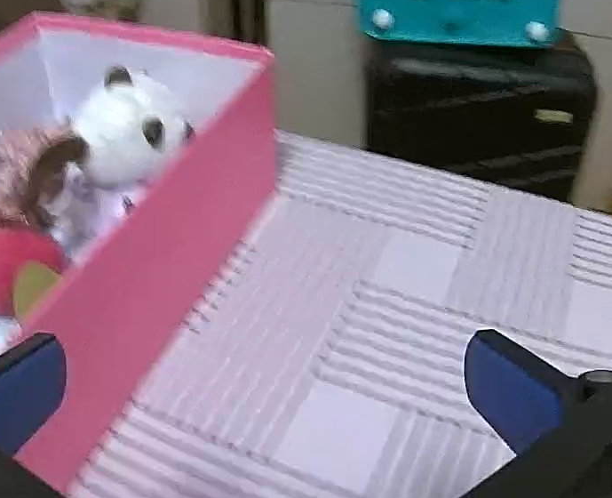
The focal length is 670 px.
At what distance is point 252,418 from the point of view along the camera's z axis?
12.91 inches

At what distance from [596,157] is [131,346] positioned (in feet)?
3.536

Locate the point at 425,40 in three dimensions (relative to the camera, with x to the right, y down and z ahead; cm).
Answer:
(17.3, -29.5, 90.5)

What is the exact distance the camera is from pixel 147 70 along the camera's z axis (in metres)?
0.433

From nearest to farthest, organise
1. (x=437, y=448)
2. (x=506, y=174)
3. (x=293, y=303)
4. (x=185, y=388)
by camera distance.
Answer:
(x=437, y=448)
(x=185, y=388)
(x=293, y=303)
(x=506, y=174)

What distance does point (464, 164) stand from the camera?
0.960 meters

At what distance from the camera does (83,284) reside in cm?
26.1

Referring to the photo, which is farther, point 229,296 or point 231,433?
point 229,296

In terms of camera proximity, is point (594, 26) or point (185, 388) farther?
point (594, 26)

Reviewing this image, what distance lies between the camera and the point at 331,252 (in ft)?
1.374

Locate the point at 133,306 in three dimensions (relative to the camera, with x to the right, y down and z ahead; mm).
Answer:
(-82, 28, 308)

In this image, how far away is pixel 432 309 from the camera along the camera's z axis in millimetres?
385

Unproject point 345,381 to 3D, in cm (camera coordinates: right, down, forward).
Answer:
(2.1, 7.0, 34.6)

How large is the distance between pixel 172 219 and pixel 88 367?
85 mm

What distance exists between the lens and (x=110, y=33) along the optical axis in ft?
1.393

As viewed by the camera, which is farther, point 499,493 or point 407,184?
point 407,184

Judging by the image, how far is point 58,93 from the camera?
481 millimetres

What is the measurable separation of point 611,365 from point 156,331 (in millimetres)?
256

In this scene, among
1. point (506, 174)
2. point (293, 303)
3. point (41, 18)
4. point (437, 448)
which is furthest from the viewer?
point (506, 174)

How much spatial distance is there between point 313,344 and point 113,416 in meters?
0.115

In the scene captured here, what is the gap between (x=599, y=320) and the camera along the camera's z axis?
0.376m

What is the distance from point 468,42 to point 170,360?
715 mm

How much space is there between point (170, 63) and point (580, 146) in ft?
2.300
